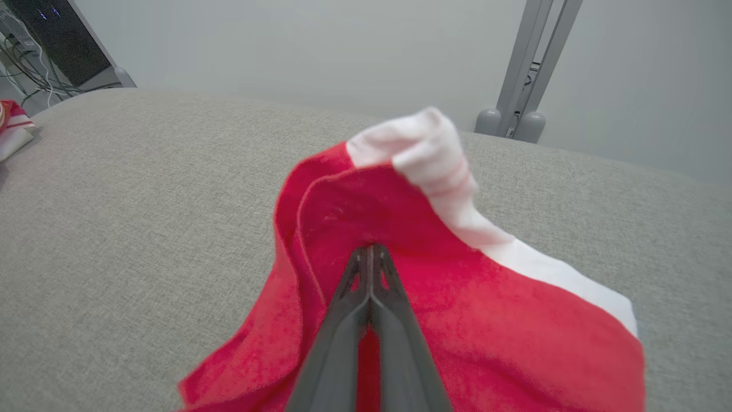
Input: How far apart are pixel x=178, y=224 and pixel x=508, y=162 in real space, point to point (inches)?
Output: 10
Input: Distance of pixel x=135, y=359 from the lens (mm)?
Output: 136
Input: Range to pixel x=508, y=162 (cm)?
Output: 23
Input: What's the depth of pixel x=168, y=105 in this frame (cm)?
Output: 33
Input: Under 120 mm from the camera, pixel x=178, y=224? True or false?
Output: false
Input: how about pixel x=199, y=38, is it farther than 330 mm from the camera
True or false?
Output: true
